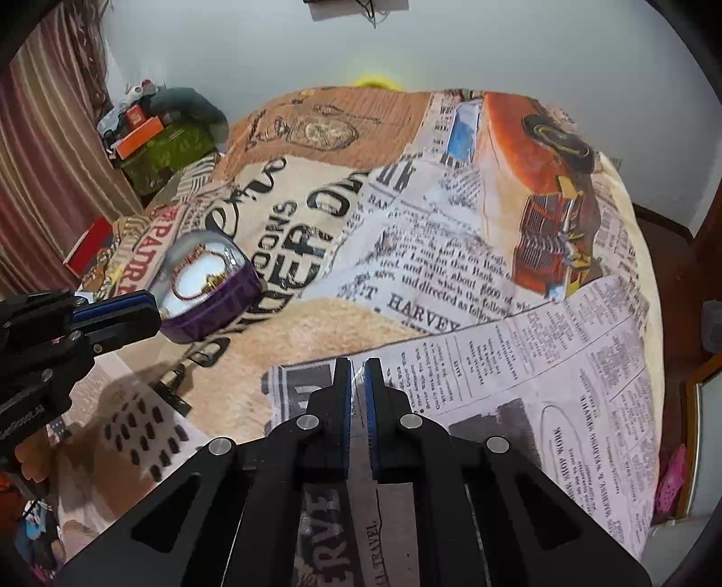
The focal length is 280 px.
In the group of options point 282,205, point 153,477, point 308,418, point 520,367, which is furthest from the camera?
point 282,205

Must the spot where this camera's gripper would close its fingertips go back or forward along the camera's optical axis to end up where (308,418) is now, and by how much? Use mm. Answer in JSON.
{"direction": "back", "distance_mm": 50}

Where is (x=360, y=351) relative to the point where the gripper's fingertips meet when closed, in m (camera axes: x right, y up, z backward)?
(0.004, 0.007, -0.026)

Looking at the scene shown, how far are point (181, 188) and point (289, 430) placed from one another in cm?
109.8

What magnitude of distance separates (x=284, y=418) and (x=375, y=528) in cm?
7.2

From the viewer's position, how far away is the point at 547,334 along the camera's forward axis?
162mm

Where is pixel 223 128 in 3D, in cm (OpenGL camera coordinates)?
(-78.1, 103.8, -133.3)

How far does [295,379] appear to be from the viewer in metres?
0.14

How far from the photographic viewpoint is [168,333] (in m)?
0.19

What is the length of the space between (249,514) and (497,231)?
0.961 feet

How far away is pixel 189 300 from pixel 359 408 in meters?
0.16

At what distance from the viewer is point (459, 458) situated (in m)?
0.07

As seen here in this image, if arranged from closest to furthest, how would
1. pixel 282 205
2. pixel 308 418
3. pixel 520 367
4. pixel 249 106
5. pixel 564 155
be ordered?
pixel 308 418
pixel 520 367
pixel 282 205
pixel 564 155
pixel 249 106

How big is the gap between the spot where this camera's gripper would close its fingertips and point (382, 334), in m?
0.04

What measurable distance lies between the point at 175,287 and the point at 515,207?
378 mm

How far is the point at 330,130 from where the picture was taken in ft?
1.43

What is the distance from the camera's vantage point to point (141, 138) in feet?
3.08

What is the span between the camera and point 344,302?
0.554 feet

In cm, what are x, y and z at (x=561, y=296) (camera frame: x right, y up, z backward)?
(16.7, 0.2, -17.7)

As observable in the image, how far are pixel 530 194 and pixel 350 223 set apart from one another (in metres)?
0.28

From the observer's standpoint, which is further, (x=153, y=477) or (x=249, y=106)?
(x=249, y=106)

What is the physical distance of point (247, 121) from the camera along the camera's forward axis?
1.541 feet

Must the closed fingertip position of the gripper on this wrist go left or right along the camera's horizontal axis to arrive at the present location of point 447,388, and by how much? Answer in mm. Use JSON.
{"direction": "right", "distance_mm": 53}

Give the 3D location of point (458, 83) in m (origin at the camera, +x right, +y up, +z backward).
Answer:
(0.452, 0.917, -0.859)

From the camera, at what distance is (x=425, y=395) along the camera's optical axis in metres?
0.14

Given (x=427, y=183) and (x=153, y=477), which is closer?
(x=153, y=477)

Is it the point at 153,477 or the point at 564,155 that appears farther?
the point at 564,155
